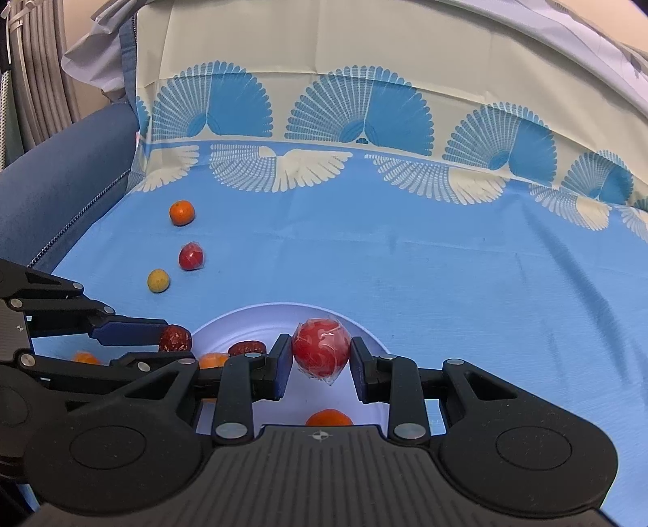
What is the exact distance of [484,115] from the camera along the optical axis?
46.5 cm

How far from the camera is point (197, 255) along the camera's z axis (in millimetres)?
340

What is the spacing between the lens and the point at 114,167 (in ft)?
1.518

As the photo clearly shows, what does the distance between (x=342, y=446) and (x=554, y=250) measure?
18.25 inches

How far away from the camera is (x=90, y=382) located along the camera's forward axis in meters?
0.096

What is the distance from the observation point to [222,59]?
45.6 cm

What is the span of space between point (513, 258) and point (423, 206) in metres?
0.155

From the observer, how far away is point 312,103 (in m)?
0.500

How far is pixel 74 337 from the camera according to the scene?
26.1cm

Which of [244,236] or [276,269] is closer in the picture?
[276,269]

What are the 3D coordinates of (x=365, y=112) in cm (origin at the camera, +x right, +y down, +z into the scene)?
(8.4, -29.0, 50.1)

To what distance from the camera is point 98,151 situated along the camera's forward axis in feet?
1.359

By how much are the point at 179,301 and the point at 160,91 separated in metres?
0.463

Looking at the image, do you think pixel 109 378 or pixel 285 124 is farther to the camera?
pixel 285 124

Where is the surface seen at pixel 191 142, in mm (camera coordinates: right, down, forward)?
(-261, -261, 543)

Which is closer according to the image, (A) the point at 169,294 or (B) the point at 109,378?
(B) the point at 109,378

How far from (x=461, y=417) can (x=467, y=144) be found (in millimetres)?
583

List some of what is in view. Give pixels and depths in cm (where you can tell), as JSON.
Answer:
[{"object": "blue patterned cloth", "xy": [405, 251], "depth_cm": 36.0}, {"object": "dark blue armrest", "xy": [53, 191]}]
